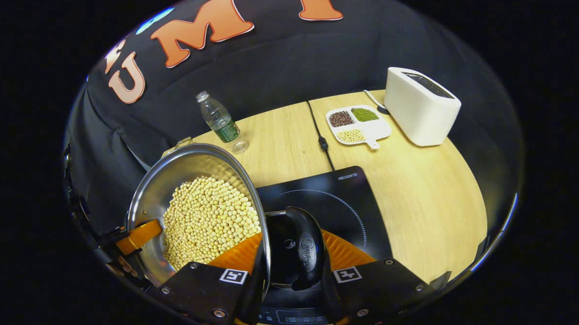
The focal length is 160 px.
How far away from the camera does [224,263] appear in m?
0.072

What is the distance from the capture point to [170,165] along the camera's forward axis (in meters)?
0.174

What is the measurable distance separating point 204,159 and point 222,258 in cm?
13.8

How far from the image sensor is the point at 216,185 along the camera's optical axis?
0.610 ft

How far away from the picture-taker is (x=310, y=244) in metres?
0.094

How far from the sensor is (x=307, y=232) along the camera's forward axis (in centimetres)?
10.2

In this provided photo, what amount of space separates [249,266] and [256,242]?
0.034 metres

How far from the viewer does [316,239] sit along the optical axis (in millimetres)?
97

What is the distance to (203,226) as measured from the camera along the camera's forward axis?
149 millimetres

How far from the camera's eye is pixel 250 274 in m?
0.066

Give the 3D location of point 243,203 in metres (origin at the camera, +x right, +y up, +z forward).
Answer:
(-0.051, -0.053, 0.163)

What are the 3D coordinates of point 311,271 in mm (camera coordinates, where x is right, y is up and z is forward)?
(15, -86, 81)

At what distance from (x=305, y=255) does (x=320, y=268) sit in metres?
0.016

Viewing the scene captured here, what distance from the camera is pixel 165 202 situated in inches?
7.18

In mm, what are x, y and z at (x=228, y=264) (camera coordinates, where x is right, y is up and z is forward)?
(-39, -74, 72)
